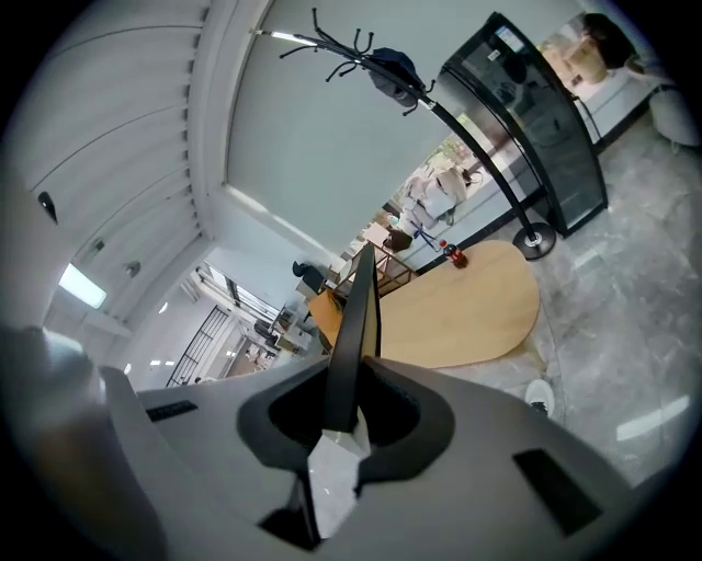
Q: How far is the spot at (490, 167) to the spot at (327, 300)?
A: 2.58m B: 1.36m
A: B
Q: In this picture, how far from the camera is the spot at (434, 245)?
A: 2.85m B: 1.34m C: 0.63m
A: B
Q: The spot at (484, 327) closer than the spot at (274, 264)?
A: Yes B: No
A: A
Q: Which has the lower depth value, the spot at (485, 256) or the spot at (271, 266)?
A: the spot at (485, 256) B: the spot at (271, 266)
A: A
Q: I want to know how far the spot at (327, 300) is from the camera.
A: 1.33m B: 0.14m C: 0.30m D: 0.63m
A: A
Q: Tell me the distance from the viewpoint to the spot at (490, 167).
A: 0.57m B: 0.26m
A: A
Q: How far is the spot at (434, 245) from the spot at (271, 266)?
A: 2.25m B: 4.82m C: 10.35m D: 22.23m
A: A
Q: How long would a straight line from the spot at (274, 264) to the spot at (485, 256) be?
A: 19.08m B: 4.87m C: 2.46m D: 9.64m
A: C
